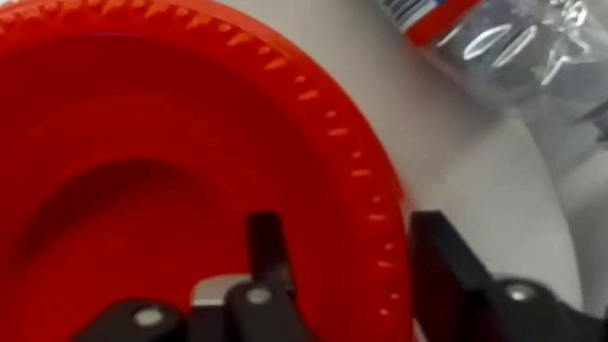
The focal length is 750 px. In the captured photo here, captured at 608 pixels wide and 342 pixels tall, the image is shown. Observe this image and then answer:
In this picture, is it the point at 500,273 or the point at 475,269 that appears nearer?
the point at 475,269

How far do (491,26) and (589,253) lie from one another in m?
0.078

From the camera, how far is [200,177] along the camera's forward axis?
209mm

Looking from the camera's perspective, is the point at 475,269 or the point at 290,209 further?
the point at 290,209

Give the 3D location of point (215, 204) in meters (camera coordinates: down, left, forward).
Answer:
(0.009, 0.025, 0.209)

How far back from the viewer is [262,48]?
176mm

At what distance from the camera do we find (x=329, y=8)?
21.5 centimetres

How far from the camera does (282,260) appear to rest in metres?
0.144

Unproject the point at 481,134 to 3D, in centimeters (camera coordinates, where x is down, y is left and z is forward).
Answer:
(-1.0, -4.7, 21.2)

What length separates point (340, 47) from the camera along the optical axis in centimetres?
21.6

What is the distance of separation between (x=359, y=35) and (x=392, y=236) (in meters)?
0.068

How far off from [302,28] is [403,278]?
82 millimetres

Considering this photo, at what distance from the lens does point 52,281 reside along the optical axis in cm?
21.4

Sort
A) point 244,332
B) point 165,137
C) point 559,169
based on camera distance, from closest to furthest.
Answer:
point 244,332, point 165,137, point 559,169

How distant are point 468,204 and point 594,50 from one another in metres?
0.051

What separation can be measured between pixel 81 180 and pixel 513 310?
0.131 m

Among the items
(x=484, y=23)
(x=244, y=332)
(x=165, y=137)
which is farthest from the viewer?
(x=165, y=137)

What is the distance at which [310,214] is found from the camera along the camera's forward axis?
18.8cm

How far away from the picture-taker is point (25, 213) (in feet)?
0.687

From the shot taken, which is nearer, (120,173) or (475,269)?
(475,269)

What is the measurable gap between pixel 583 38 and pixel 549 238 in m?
0.053

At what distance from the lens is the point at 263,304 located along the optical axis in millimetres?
125

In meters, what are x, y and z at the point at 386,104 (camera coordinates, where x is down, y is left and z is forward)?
(-0.019, -0.023, 0.216)
